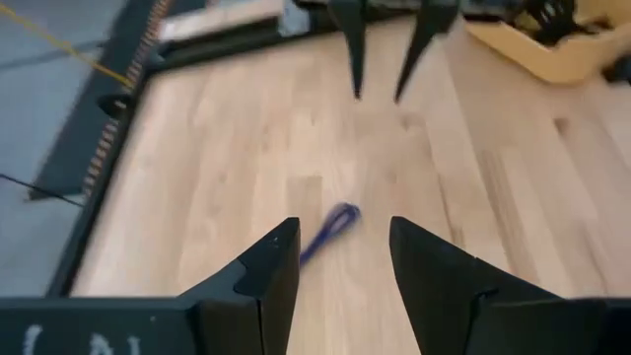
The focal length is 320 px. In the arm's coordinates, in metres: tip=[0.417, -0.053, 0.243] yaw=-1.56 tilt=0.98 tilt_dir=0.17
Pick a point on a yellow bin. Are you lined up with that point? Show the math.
Yellow bin: pixel (564, 63)
Going straight down, the gripper lands at: (391, 342)
Gap right in the picture ≈ 0.235 m
Gap up in the picture ≈ 0.268 m
Picture right, in the arm's axes = (cos(yaw), sin(yaw)) = (cos(-1.56), sin(-1.56)) = (0.011, -1.000)
Picture up, in the arm's axes = (-sin(yaw), cos(yaw)) = (1.000, 0.011)
Move = gap right · picture right + gap up · picture up = 0.235 · (0.011, -1.000) + 0.268 · (1.000, 0.011) = (0.271, -0.232) m
Goal = tip + move = (0.417, -0.053) + (0.271, -0.232) = (0.688, -0.285) m
Length of the move = √(0.271² + (-0.232)²) = 0.357 m
Lined up (within 0.02 m)? 0.357 ≥ 0.02, so no
